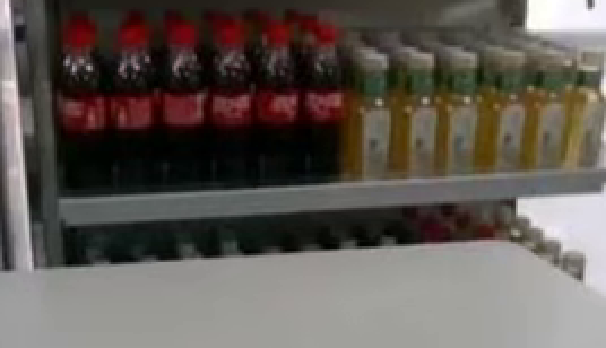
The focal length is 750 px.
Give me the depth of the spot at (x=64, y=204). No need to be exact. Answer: 41 inches
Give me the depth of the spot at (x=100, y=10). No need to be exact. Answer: 53 inches
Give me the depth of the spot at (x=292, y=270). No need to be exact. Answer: 24 inches
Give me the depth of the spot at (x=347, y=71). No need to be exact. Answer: 47 inches
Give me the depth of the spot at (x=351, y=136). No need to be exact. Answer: 46 inches
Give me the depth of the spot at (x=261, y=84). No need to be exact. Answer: 44 inches
